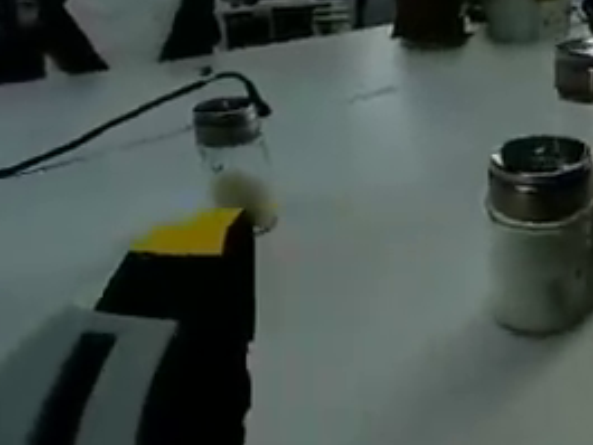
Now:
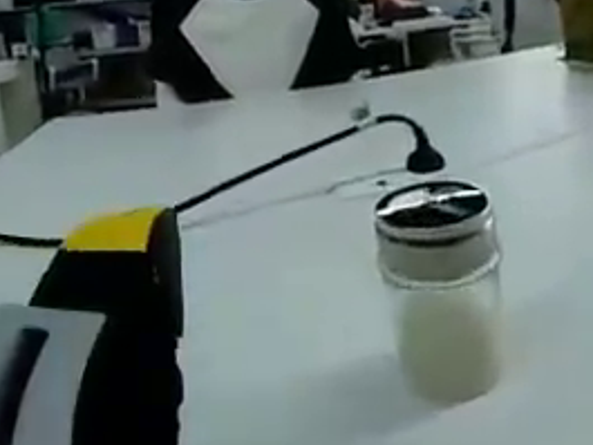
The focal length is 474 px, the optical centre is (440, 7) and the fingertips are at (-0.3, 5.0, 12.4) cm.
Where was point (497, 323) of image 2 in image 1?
[278, 188]
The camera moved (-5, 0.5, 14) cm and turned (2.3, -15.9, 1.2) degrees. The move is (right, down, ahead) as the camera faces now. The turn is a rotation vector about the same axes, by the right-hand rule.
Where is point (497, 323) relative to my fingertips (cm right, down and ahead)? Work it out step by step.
Match in image 1: (278, 188)
Lens distortion: too large to triangulate
Depth ≈ 15.7 cm
Right of the camera ≈ 2.3 cm
Down from the camera ≈ 12.6 cm
Offset = (right, down, depth) − fingertips = (2.3, 12.6, 15.7) − (-0.3, 5.0, 12.4) = (2.6, 7.6, 3.3) cm
Would closing now pinch that exact spot? no
